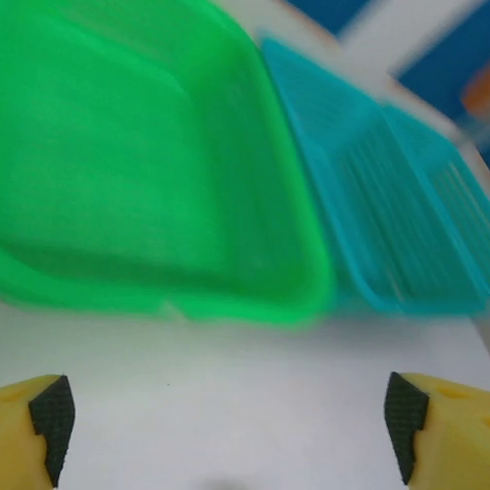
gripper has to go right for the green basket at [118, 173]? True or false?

False

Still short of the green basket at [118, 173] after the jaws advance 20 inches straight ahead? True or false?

False

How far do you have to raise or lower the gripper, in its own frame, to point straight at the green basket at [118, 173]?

Down 1.0 inches

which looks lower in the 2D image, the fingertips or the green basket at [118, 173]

The fingertips

